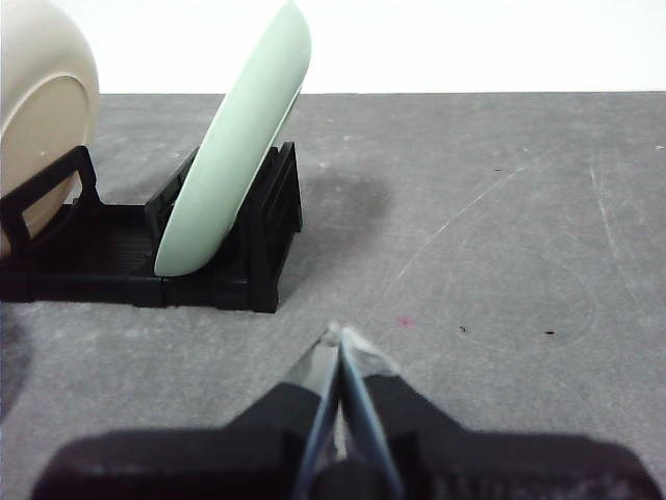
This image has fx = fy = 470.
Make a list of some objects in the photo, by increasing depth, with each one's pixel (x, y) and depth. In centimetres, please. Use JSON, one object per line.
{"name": "light green plate", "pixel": [249, 120], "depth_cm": 23.5}
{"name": "black dish rack", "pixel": [93, 250], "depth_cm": 38.4}

